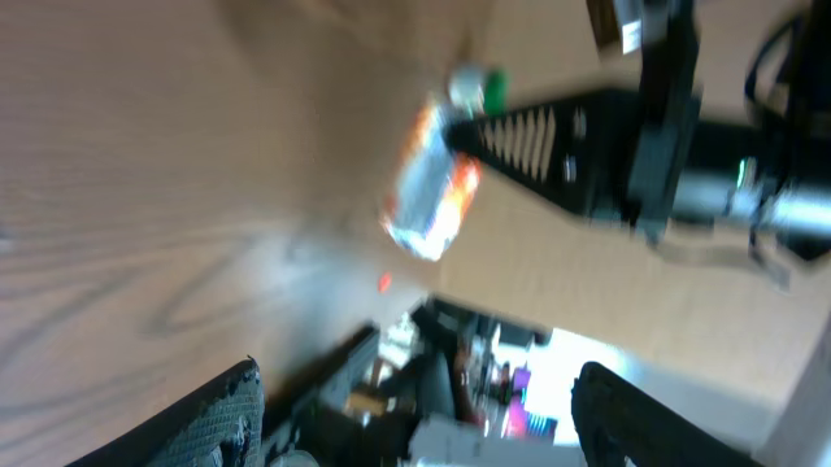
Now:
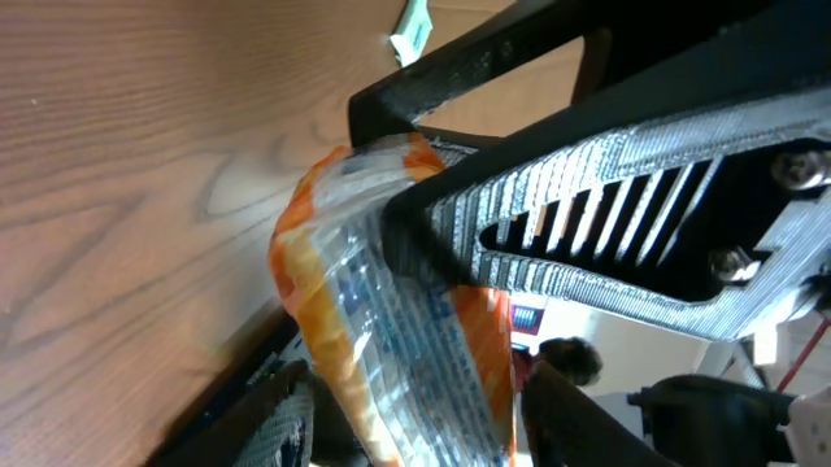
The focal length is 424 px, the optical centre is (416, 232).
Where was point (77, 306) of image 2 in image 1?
[199, 305]
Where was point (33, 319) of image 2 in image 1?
[175, 307]
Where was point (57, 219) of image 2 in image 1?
[205, 239]
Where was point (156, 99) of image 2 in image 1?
[276, 165]
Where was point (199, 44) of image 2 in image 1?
[309, 130]
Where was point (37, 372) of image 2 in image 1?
[167, 348]
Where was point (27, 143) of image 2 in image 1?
[204, 185]
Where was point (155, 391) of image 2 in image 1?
hidden
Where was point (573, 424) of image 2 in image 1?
on the gripper
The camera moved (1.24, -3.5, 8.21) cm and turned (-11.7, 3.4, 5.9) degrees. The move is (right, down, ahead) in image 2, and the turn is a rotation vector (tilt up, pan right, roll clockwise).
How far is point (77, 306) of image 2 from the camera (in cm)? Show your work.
Same point in image 1: (199, 305)
Lens distortion: small
Corrected for the turn = (199, 305) rotated by (11.7, -3.4, -5.9) degrees = (175, 242)
Shift in x = 175 - 77 = 98 px
Pixels from centre = 175 - 416 = -241 px
Depth = (focal length * move right - pixels from centre * move ahead) / shift = (424 * 1.24 - (-241) * 8.21) / 98 = (525.76 - (-1978.61)) / 98 = 2504.37 / 98 = 25.6 cm
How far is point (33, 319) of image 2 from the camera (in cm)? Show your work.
Same point in image 1: (175, 307)
Lens distortion: small
Corrected for the turn = (175, 307) rotated by (11.7, -3.4, -5.9) degrees = (151, 247)
Shift in x = 151 - 33 = 118 px
Pixels from centre = 151 - 416 = -265 px
Depth = (focal length * move right - pixels from centre * move ahead) / shift = (424 * 1.24 - (-265) * 8.21) / 118 = (525.76 - (-2175.65)) / 118 = 2701.41 / 118 = 22.9 cm
